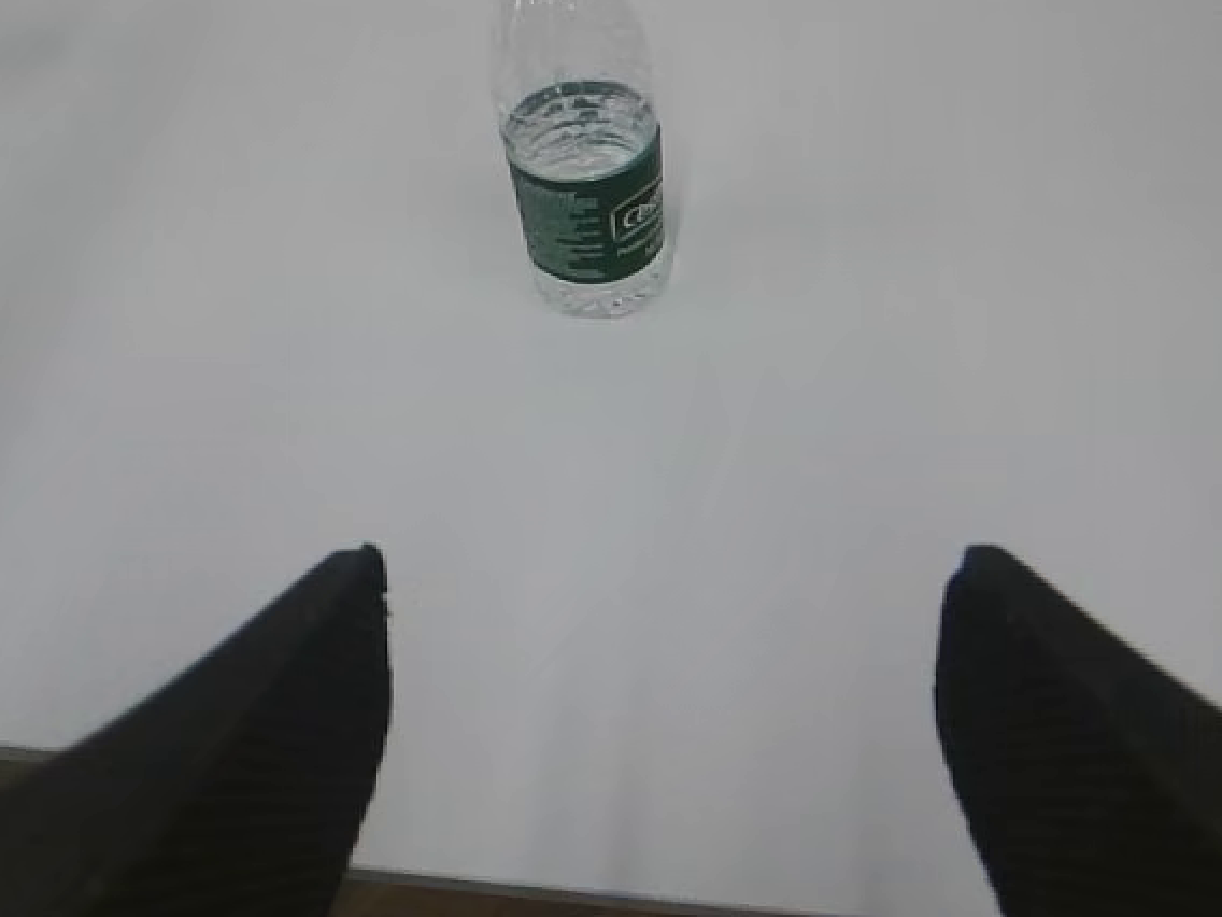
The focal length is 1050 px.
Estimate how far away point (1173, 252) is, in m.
0.450
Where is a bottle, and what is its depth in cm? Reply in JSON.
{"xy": [569, 46], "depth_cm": 35.9}
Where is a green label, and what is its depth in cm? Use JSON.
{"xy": [592, 233], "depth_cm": 39.9}
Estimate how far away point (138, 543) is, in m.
0.386
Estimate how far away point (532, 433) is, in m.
0.409
